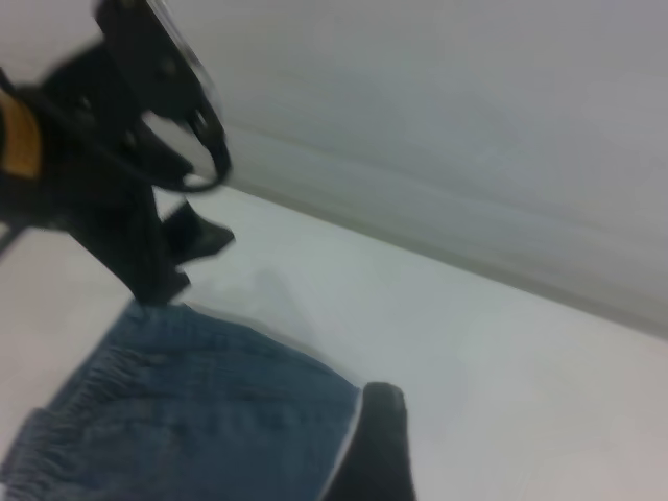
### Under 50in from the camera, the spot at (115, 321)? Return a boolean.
true

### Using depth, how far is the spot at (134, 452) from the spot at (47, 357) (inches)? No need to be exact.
around 6in

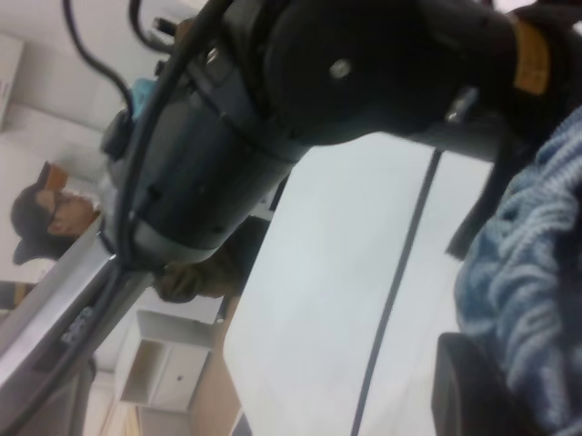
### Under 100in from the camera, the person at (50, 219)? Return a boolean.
true

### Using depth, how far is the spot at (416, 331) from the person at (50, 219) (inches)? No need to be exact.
around 72in

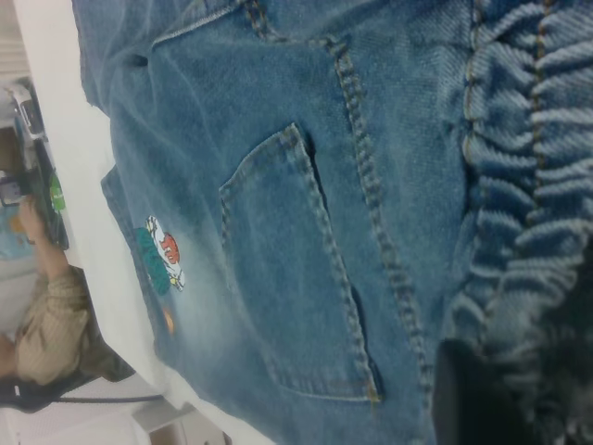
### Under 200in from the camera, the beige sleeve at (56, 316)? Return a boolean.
true

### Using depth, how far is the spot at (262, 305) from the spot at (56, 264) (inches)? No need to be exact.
around 75in

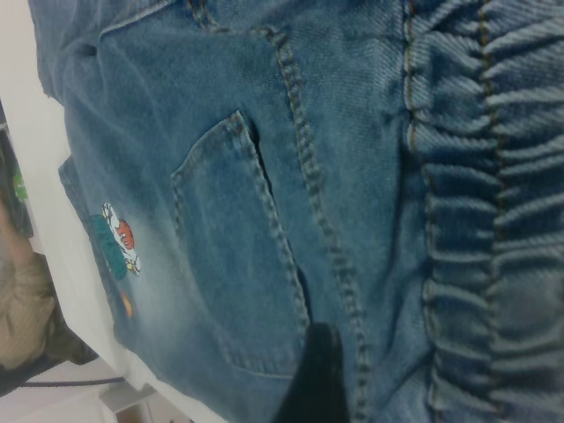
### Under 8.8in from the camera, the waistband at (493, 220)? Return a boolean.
true

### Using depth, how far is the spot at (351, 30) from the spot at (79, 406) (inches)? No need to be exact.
around 135in

